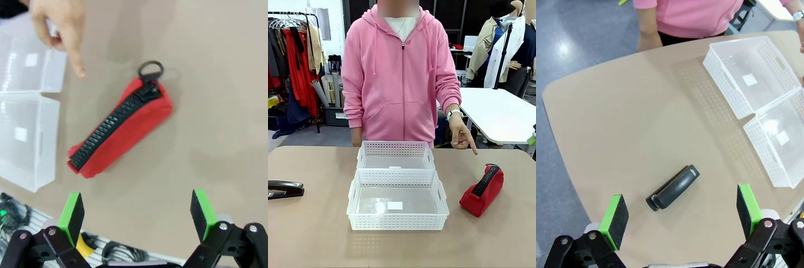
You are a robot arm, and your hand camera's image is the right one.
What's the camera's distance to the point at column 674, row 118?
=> 478 mm
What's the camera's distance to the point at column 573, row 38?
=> 1503 mm
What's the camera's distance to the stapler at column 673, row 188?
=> 376 mm
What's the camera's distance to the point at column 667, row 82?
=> 505 mm
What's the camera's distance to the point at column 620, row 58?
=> 489 mm
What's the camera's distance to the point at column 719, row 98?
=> 536 mm
